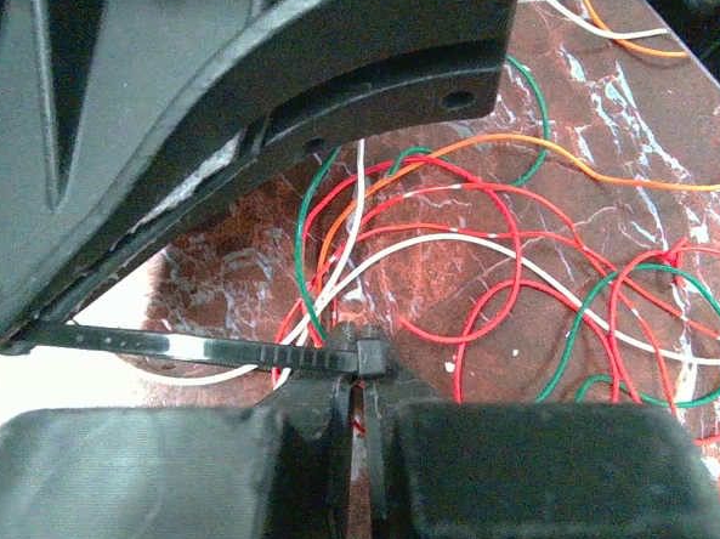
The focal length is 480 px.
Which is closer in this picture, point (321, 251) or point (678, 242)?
point (321, 251)

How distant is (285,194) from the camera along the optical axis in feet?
0.531

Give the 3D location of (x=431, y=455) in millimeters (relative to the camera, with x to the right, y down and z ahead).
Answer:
(5, 12, 32)

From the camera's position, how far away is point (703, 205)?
0.633 feet

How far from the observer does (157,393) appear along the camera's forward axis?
0.141 meters

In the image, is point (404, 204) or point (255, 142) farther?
point (404, 204)

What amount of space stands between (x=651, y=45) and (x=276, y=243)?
0.605ft

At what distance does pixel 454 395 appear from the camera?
0.158 m

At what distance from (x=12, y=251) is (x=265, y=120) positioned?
0.051m

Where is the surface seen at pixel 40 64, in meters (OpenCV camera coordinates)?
(-0.052, -0.033, 0.078)

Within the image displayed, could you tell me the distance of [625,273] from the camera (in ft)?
0.588

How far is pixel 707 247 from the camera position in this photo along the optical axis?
0.189 m

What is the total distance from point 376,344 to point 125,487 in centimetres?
9.1

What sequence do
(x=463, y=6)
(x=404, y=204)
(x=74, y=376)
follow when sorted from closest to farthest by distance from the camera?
(x=463, y=6) → (x=74, y=376) → (x=404, y=204)

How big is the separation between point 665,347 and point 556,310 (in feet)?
0.153

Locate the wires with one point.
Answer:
(458, 237)

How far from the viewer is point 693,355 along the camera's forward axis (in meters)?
0.178

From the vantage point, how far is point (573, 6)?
20.2 cm
